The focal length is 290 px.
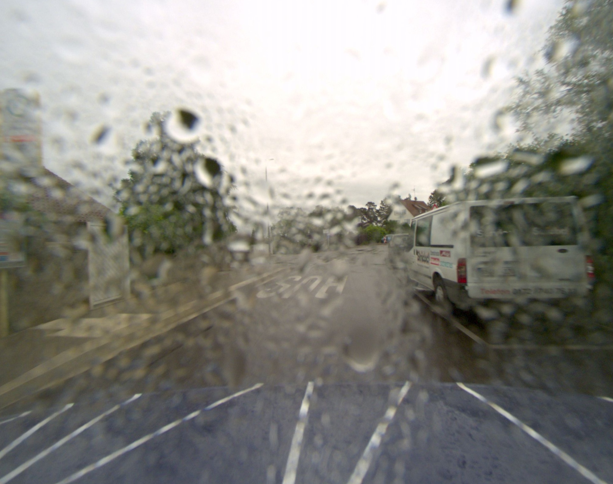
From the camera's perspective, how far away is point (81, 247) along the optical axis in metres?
5.88

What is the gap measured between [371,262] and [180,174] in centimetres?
1104

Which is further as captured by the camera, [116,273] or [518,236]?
[116,273]

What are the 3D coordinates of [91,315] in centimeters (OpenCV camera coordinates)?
(-456, 155, 628)

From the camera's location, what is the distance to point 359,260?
58.5ft

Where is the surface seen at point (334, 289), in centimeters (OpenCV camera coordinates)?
(85, 144, 876)

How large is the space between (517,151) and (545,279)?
10275 mm

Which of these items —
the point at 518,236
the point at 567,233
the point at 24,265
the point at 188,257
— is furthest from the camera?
the point at 188,257

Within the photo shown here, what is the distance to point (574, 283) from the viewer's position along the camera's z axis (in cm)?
402

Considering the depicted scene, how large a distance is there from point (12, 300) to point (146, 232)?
3.67 meters

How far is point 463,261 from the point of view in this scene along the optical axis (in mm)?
4268

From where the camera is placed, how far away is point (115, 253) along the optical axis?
276 inches

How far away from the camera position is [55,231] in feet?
17.5

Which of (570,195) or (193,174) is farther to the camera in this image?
(193,174)

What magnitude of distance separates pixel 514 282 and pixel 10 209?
24.7 ft

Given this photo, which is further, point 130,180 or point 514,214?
point 130,180

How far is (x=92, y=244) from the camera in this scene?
6.36 meters

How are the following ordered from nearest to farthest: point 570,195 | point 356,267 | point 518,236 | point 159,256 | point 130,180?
1. point 518,236
2. point 570,195
3. point 159,256
4. point 130,180
5. point 356,267

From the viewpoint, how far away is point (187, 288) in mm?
9012

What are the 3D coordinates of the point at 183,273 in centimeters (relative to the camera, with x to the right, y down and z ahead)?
(-423, 109, 1005)

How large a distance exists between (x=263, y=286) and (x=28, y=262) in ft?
19.2

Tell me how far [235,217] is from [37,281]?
9.54 m

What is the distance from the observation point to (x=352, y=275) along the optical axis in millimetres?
11514
